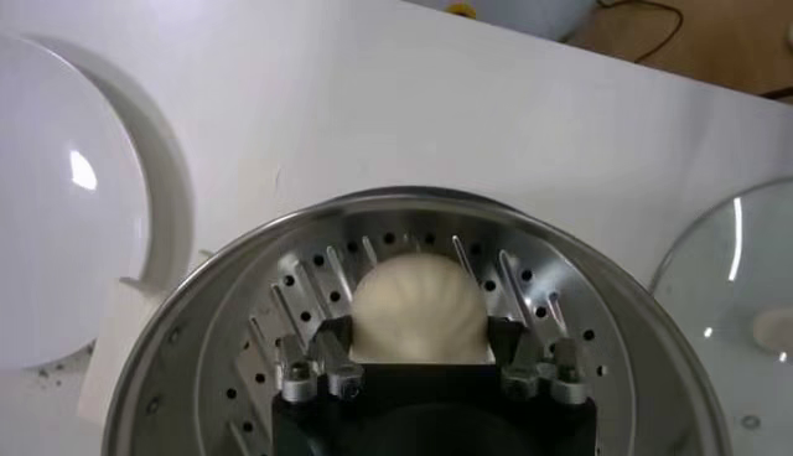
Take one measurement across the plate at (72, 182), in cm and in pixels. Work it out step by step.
Real size ≈ 27.4 cm
Edges: (74, 68), (74, 351)
Apparent size = 351 - 68 = 283 px
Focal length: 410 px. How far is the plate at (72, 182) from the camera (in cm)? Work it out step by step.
Distance = focal length * real size / apparent size = 410 * 27.4 / 283 = 39.7 cm
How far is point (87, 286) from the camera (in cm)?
40.2
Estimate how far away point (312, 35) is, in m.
0.371
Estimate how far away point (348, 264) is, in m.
0.252
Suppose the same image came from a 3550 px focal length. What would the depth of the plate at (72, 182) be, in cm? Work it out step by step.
Distance = focal length * real size / apparent size = 3550 * 27.4 / 283 = 343.7 cm
